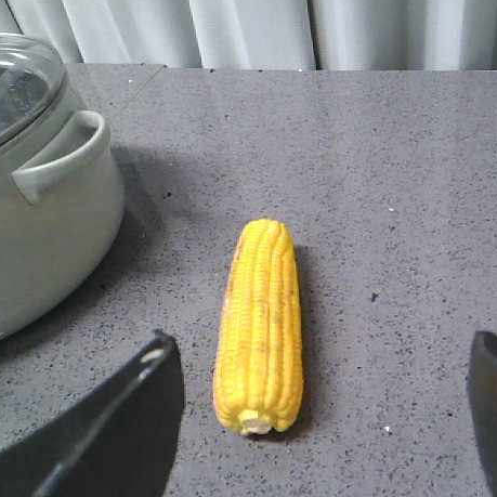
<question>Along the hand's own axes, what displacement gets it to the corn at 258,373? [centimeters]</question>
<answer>3.4 centimeters left, 10.3 centimeters down and 14.1 centimeters forward</answer>
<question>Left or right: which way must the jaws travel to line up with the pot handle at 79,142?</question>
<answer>left</answer>
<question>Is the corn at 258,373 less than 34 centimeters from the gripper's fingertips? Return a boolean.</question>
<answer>true</answer>
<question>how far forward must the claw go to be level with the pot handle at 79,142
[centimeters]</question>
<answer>26.0 centimeters</answer>
